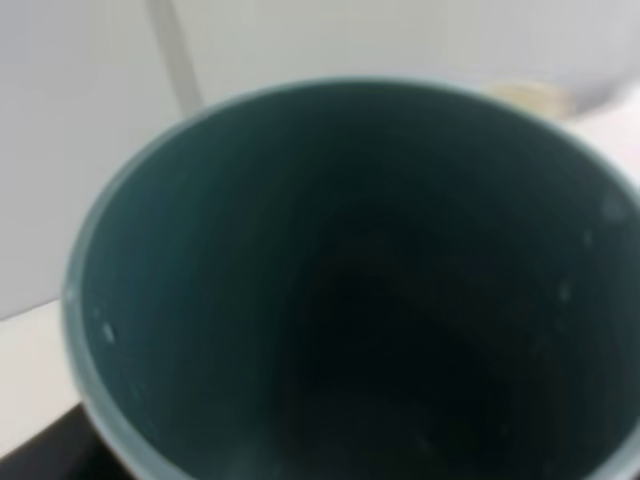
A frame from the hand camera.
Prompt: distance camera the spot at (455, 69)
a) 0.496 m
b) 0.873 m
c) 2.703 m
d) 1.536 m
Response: a)

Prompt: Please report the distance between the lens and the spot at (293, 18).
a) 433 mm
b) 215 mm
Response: a)

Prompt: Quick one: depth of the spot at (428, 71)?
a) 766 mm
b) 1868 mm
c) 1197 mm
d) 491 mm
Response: d)

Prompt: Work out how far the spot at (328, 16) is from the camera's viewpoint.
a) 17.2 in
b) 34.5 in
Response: a)

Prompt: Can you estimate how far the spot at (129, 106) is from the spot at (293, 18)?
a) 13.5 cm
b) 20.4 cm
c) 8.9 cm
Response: a)

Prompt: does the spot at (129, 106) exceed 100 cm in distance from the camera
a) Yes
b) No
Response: b)

